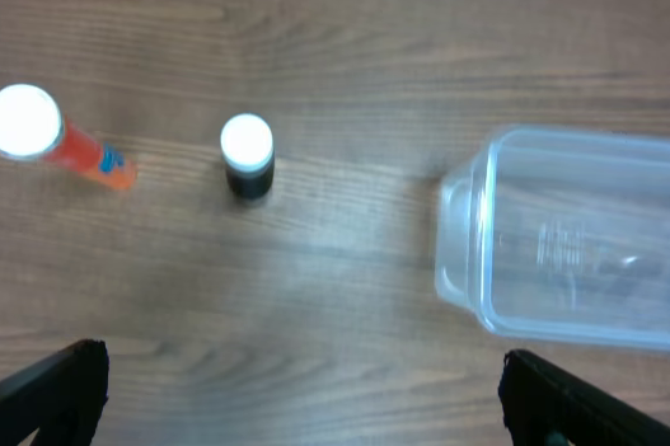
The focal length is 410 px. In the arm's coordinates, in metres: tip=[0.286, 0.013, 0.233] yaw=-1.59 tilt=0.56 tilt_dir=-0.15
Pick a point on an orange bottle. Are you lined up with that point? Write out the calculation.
Orange bottle: pixel (31, 134)
Going straight down, the gripper lands at: (276, 289)
Offset right in the image ~ -0.125 m
Offset up in the image ~ 0.084 m
Image right, in the arm's axes = (cos(yaw), sin(yaw)) = (cos(-1.59), sin(-1.59)) = (-0.019, -1.000)
Image up, in the arm's axes = (-sin(yaw), cos(yaw)) = (1.000, -0.019)
Move = offset right * image right + offset up * image up = -0.125 * (-0.019, -1.000) + 0.084 * (1.000, -0.019) = (0.086, 0.123) m
Target = tip + move = (0.286, 0.013) + (0.086, 0.123) = (0.372, 0.136) m
Distance to move = sqrt(0.086**2 + 0.123**2) = 0.150 m
Lined up (within 0.02 m)? 0.150 >= 0.02, so no
